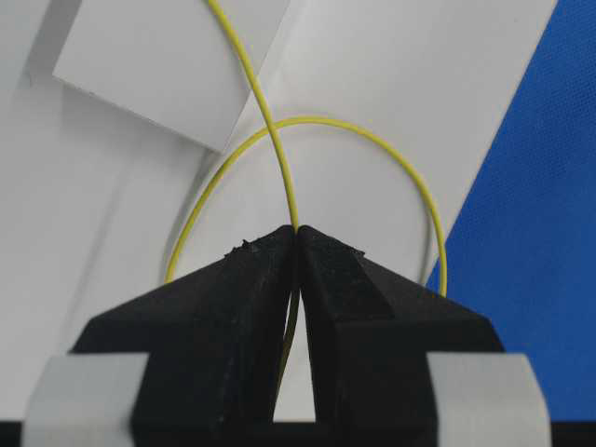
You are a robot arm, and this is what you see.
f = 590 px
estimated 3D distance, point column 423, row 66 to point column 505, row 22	1.3 inches
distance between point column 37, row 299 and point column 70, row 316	0.5 inches
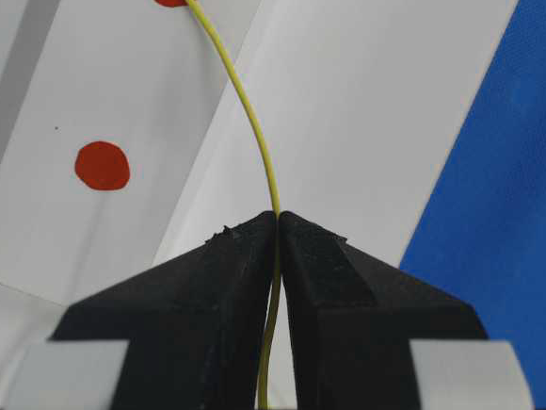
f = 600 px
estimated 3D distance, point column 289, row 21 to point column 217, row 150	2.0 inches
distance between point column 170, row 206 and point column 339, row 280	4.3 inches
